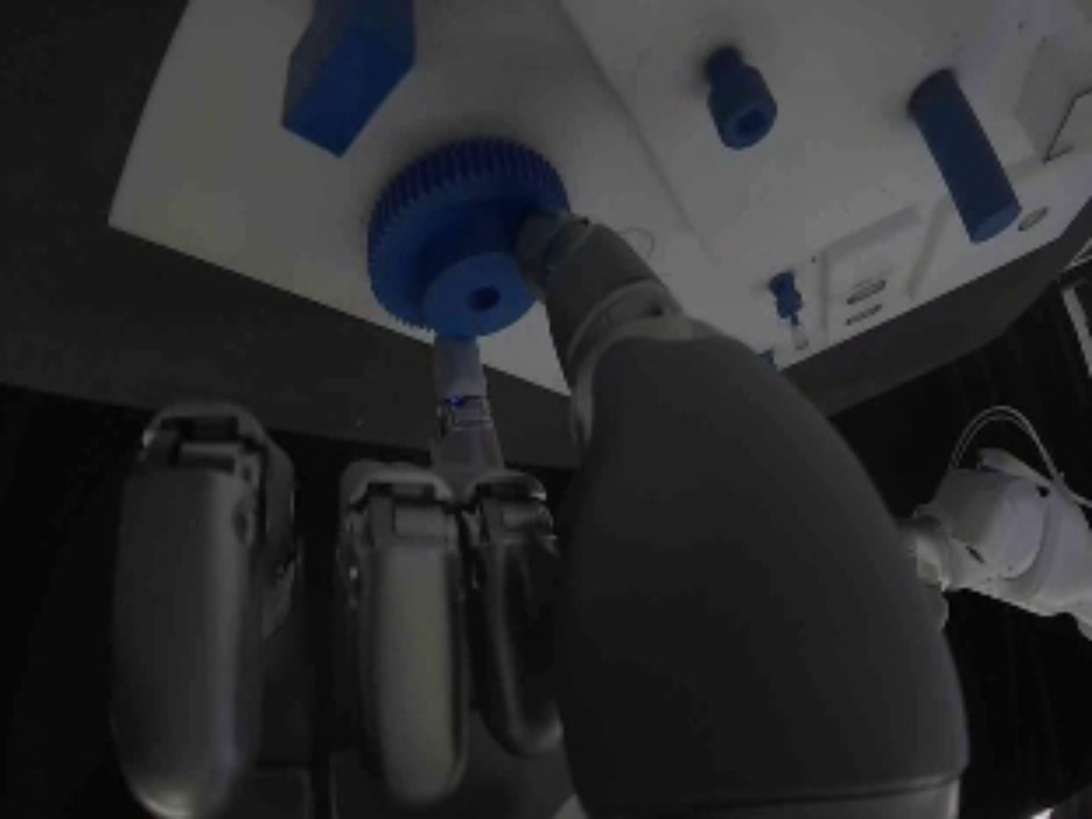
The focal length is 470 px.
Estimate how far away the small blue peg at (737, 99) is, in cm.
8.6
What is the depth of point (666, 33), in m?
0.081
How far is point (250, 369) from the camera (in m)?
0.177
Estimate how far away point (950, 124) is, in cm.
9.2
